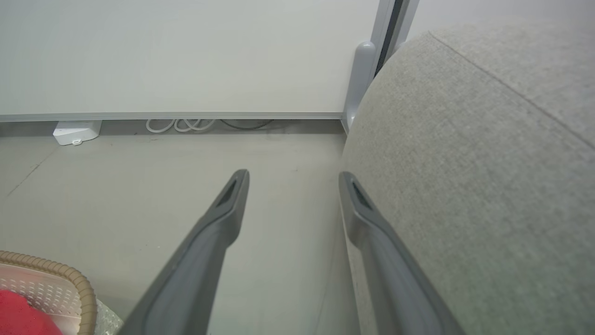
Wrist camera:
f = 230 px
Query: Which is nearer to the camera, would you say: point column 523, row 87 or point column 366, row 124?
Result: Point column 523, row 87 is the nearer one.
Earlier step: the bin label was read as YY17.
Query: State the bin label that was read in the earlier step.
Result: The bin label was YY17.
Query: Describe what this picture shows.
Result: Two grey gripper fingers point over a pale floor, with a rounded grey fabric-covered piece on the right, a white panel at the back with cables beneath it, and part of a basket holding something red at the lower left.
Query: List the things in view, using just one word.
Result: Basket
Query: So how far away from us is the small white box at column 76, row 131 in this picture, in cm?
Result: The small white box at column 76, row 131 sits about 54.1 cm away.
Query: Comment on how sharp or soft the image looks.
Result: The image looks slightly soft and hazy.
